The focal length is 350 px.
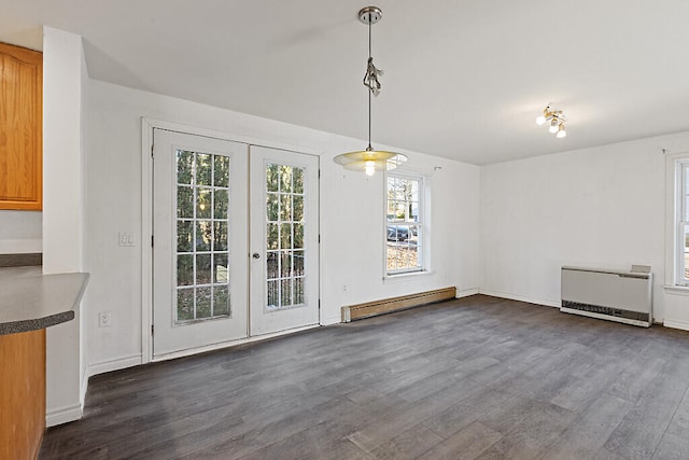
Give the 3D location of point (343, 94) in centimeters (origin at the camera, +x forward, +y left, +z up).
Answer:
(323, 1, 126)

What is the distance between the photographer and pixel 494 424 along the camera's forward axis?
7.44 ft

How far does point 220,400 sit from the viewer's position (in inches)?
101

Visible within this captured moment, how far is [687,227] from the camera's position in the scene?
452 centimetres

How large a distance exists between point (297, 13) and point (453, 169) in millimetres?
4828

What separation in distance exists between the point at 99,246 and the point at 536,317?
538cm

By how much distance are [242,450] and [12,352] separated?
1.23 meters

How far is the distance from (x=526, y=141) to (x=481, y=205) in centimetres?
196

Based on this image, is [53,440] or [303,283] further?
[303,283]

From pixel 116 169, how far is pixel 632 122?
5.49 m

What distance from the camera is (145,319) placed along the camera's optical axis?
3.20m

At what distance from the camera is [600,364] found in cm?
328

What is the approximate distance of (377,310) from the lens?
16.4 ft

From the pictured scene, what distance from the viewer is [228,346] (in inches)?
145

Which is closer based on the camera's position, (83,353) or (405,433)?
(405,433)

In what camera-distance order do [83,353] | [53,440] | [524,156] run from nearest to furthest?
[53,440] → [83,353] → [524,156]

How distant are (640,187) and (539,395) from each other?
3806 millimetres

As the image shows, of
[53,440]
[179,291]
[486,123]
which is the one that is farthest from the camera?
[486,123]

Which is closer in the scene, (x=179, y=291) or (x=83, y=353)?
(x=83, y=353)

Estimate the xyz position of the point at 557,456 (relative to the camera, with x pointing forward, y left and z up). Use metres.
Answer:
(1.96, -1.20, -1.28)

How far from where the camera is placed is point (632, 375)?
3.04 m

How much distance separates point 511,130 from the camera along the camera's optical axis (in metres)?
4.40

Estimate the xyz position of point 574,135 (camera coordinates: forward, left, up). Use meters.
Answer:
(4.58, -3.03, 1.25)
